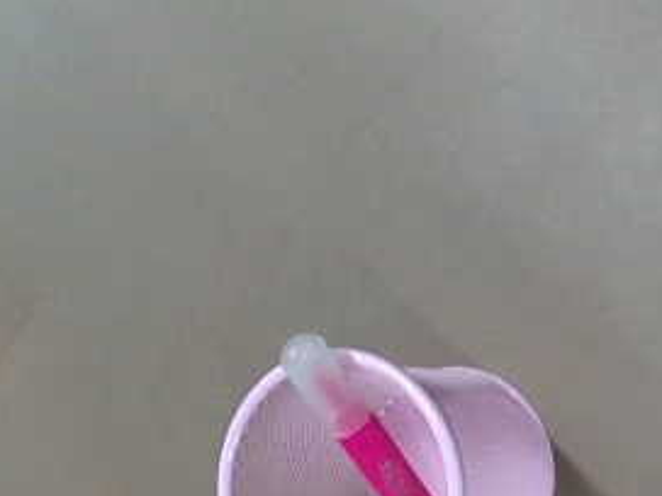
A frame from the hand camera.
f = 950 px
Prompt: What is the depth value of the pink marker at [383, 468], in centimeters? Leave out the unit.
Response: 32.1

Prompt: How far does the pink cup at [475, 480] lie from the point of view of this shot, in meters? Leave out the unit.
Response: 0.291

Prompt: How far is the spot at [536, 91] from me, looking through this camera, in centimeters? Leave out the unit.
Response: 38.0

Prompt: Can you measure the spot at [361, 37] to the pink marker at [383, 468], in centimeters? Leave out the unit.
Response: 20.2

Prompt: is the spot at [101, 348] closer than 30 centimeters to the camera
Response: Nope.

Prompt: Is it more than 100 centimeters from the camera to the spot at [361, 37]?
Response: Nope.

